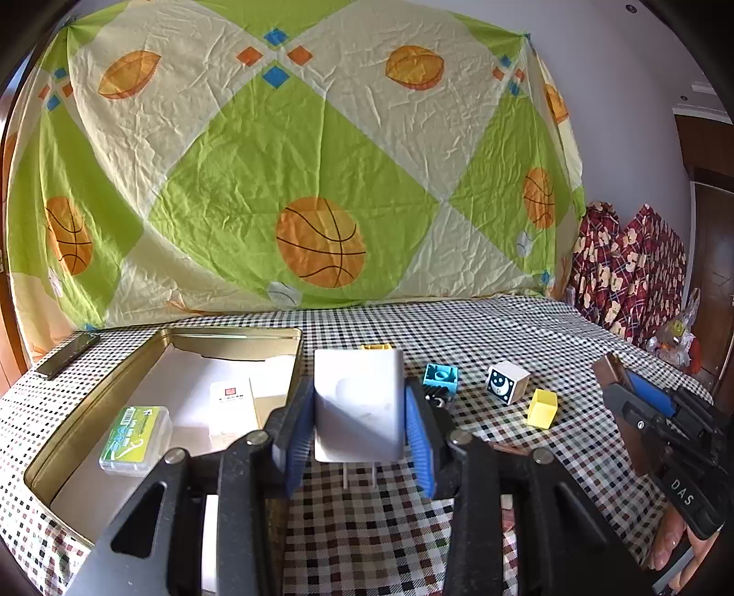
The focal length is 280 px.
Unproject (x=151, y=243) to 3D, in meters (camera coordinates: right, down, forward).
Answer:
(-0.368, -0.125, 0.388)

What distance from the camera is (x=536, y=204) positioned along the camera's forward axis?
0.561 meters

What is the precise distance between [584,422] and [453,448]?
272mm

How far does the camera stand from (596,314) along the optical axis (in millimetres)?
629

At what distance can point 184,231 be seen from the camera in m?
0.392

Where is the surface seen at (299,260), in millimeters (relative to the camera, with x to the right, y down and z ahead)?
(-100, -89, 460)

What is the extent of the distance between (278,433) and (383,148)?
0.490m

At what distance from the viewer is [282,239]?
0.441 meters

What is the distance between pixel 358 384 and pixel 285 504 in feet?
0.387

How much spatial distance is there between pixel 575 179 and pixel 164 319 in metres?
1.091

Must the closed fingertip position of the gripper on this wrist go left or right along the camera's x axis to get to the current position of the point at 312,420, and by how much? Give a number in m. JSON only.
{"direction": "left", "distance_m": 0.018}

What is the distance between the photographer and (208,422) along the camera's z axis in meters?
0.223

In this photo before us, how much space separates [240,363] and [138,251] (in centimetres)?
30.8

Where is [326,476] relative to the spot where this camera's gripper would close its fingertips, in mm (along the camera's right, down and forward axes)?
(-24, 88, 55)

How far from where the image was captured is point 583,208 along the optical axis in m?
0.630

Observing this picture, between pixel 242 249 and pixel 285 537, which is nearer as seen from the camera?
pixel 285 537

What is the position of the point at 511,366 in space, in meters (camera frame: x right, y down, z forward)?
(0.173, 0.060, 0.282)

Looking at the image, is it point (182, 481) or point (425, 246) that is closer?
point (182, 481)

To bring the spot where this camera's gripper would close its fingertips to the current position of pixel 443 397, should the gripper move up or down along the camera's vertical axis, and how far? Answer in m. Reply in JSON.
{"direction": "down", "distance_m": 0.034}

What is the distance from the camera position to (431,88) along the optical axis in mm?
415

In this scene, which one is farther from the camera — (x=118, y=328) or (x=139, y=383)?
(x=118, y=328)

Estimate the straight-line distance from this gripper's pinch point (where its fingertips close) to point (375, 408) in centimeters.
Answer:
2.6

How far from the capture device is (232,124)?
0.347 metres

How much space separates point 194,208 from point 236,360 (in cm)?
26.1

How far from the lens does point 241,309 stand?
0.496 metres

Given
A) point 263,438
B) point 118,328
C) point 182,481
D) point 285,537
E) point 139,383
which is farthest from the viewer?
point 118,328

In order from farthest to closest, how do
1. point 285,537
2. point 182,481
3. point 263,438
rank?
1. point 285,537
2. point 263,438
3. point 182,481
